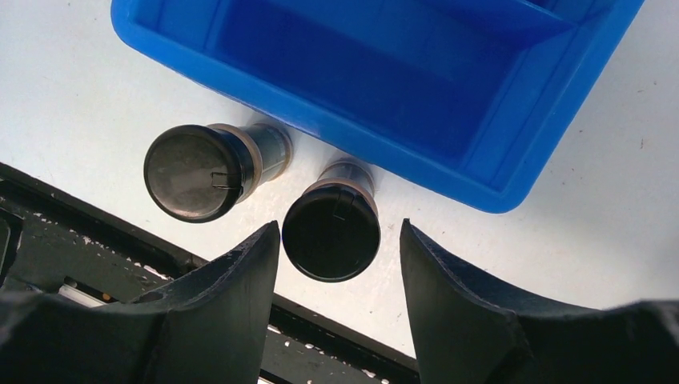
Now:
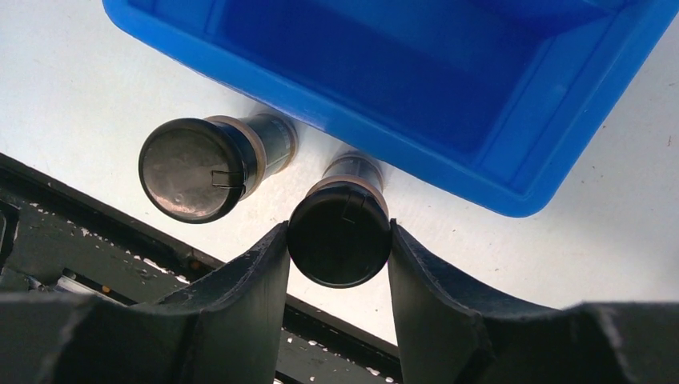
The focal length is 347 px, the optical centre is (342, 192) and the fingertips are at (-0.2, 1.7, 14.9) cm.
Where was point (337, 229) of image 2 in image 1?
[329, 225]
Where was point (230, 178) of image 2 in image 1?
[228, 179]
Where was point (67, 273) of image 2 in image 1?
[68, 281]
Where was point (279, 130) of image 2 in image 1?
[275, 138]
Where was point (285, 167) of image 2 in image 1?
[280, 174]
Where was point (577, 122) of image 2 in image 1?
[547, 123]
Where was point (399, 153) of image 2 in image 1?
[388, 156]
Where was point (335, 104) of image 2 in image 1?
[328, 112]
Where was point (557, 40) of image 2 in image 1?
[532, 50]
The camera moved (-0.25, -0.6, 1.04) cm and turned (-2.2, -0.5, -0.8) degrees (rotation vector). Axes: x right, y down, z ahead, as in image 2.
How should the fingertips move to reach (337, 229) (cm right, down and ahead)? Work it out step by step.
In image 1: (329, 225)
Lens distortion: small
With the camera's turn undone = (329, 225) rotated by (2.2, 0.5, 0.8) degrees = (332, 211)
Disparity in y = 211 - 229 = -18 px
Pixels from centre = 211 - 192 = 19 px
Depth = (focal length * move down - pixels from centre * move ahead) / disparity = (347 * (-0.6) - 19 * 1.04) / (-18) = (-208.2 - 19.76) / (-18) = -227.96 / (-18) = 12.7 cm
Right of the camera = (x - centre x) * depth / focal length = (337 - 342) * 12.7 / 347 = -0.2 cm
Down from the camera = (y - centre y) * depth / focal length = (229 - 192) * 12.7 / 347 = 1.4 cm
Offset = (right, down, depth) - fingertips = (-0.2, 1.4, 12.7) - (-0.2, 1.7, 14.9) = (0.0, -0.3, -2.2) cm
Between the fingers? no
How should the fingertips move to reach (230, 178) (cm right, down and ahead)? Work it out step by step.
In image 1: (228, 179)
Lens distortion: small
With the camera's turn undone = (228, 179) rotated by (2.2, 0.5, 0.8) degrees = (231, 164)
Disparity in y = 164 - 178 = -14 px
Pixels from centre = 164 - 192 = -28 px
Depth = (focal length * move down - pixels from centre * move ahead) / disparity = (347 * (-0.6) - (-28) * 1.04) / (-14) = (-208.2 - (-29.12)) / (-14) = -179.08 / (-14) = 12.8 cm
Right of the camera = (x - centre x) * depth / focal length = (230 - 342) * 12.8 / 347 = -4.1 cm
Down from the camera = (y - centre y) * depth / focal length = (178 - 192) * 12.8 / 347 = -0.5 cm
Offset = (right, down, depth) - fingertips = (-4.1, -0.5, 12.8) - (-0.2, 1.7, 14.9) = (-3.9, -2.2, -2.1) cm
Between the fingers? no
